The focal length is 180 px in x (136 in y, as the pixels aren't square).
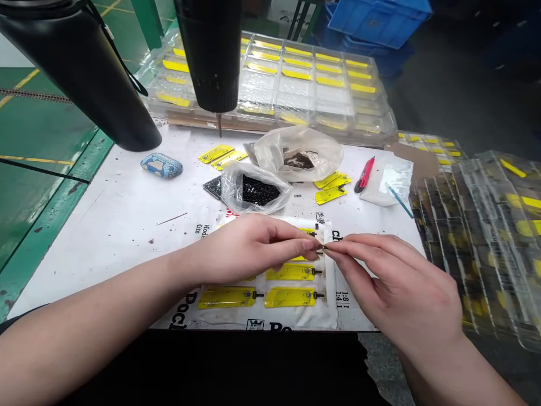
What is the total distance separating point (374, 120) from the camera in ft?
1.496

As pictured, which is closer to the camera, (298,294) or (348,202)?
(298,294)

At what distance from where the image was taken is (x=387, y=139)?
1.388ft

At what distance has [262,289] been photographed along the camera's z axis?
0.264 meters

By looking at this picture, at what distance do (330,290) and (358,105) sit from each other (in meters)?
0.555

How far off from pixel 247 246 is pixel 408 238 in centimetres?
34.5

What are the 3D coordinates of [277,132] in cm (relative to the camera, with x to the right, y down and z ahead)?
(1.2, -17.0, 31.9)

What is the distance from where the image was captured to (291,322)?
0.256 meters

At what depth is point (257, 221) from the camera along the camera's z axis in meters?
0.183

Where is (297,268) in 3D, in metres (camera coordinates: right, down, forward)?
(0.042, 0.138, 0.289)

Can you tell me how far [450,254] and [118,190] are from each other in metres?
0.673

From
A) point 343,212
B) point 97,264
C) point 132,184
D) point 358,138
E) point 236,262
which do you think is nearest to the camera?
point 236,262

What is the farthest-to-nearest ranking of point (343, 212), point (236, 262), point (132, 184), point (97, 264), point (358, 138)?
point (358, 138), point (343, 212), point (132, 184), point (97, 264), point (236, 262)

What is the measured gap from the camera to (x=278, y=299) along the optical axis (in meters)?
0.263

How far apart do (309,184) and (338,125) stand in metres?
0.194

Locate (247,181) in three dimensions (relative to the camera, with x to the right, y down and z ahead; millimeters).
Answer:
(-44, -55, 328)

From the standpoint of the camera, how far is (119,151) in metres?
0.296

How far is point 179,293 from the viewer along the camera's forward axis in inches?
6.33

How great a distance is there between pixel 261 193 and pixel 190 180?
133 millimetres

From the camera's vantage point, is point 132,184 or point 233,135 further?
point 233,135

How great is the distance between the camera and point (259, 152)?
304 mm

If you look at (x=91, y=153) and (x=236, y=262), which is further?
(x=91, y=153)

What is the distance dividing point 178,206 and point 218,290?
18.1cm
